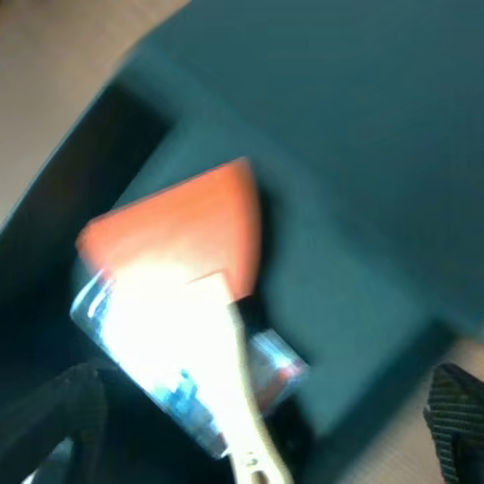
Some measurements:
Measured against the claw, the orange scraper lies left.
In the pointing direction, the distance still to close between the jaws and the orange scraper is 15.2 cm.
